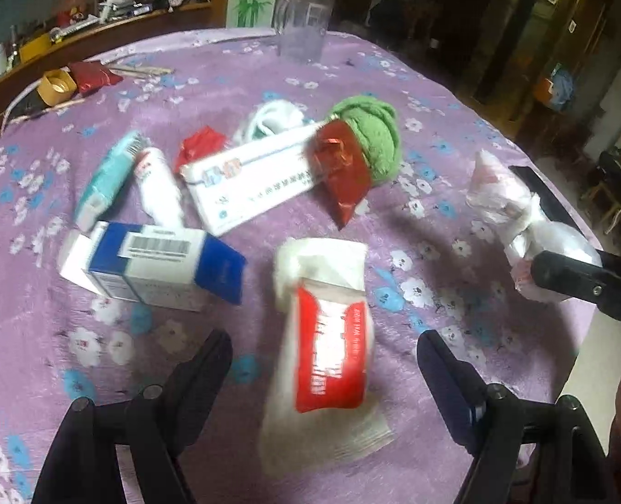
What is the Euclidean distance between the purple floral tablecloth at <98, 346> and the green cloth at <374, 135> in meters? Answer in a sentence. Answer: It comes to 0.243 meters.
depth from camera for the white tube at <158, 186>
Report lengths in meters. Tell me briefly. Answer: Maybe 0.176 meters.
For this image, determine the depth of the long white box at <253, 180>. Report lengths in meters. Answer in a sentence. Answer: I'd say 0.178 meters.
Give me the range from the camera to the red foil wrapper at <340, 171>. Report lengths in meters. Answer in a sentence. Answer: It's 0.187 meters away.
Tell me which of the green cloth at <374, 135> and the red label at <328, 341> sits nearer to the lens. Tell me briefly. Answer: The red label.
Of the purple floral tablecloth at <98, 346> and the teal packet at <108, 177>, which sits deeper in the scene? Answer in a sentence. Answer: The teal packet is the more distant one.
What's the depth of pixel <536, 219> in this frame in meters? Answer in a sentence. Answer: I'd estimate 0.120 meters.
